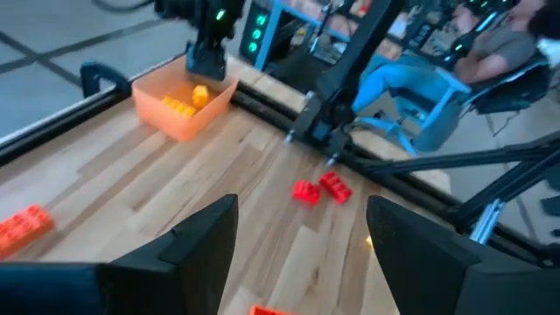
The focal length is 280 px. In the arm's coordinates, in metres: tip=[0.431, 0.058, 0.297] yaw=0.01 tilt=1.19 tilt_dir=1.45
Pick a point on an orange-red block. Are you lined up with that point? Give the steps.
Orange-red block: at (26, 227)
Going straight down, the gripper lands: below the picture
Offset right in the picture: about -0.231 m
Offset up in the picture: about 0.118 m
Picture right, in the arm's axes = (cos(yaw), sin(yaw)) = (cos(0.01), sin(0.01)) = (1.000, 0.010)
Picture up, in the arm's axes = (-sin(yaw), cos(yaw)) = (-0.010, 1.000)
Move = offset right * picture right + offset up * picture up = -0.231 * (1.000, 0.010) + 0.118 * (-0.010, 1.000) = (-0.232, 0.116) m
Target = tip + move = (0.431, 0.058) + (-0.232, 0.116) = (0.199, 0.174) m
Distance to move = sqrt((-0.232)^2 + 0.116^2) = 0.259 m
Lined up (within 0.02 m)? 0.259 >= 0.02, so no
